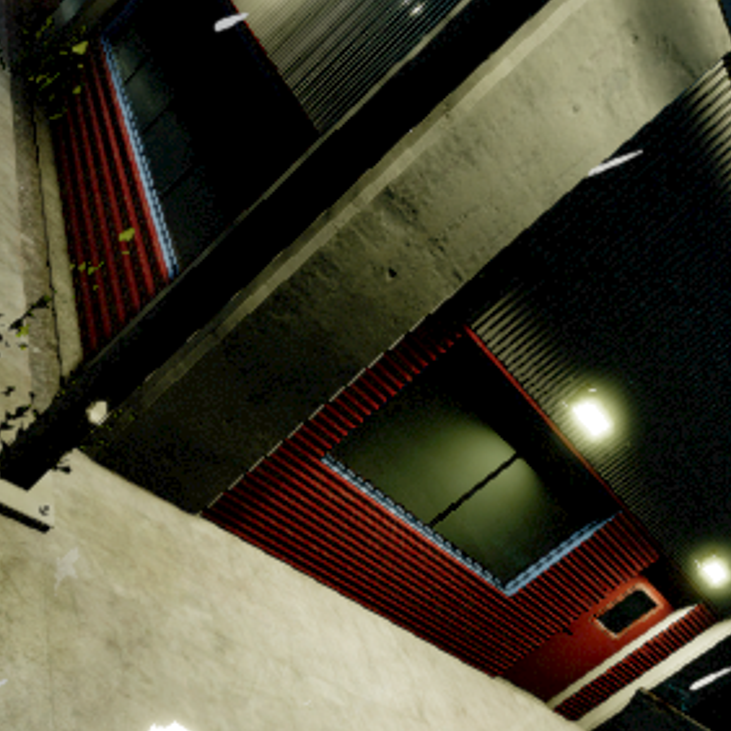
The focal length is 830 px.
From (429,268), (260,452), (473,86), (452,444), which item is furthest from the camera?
(452,444)

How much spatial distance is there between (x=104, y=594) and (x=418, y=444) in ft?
9.97

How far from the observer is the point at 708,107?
5.97 m

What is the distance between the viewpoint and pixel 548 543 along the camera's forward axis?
836cm

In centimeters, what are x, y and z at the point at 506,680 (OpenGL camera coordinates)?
(175, -391, -965)

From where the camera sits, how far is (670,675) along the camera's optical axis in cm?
1022

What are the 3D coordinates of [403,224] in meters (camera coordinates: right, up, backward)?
(0.27, 0.83, -5.58)

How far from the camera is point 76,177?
31.6 feet

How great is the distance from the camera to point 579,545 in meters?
8.34

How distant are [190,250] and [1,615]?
3.86 m

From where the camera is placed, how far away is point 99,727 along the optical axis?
158 inches

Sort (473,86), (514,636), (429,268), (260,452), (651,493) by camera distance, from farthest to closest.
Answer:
(514,636) → (651,493) → (260,452) → (429,268) → (473,86)

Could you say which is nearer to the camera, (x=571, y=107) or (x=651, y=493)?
(x=571, y=107)

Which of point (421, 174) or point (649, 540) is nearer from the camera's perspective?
point (421, 174)

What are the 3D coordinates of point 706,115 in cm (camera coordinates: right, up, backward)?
(239, 168, -600)

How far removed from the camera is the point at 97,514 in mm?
5438

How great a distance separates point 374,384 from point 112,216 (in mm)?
3363

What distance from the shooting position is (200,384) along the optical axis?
5.80 metres

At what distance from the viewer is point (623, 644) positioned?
9.99 m

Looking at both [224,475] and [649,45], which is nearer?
[649,45]

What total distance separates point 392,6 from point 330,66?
64 centimetres

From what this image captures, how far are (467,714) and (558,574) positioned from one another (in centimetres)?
183

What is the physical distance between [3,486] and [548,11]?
13.4 feet
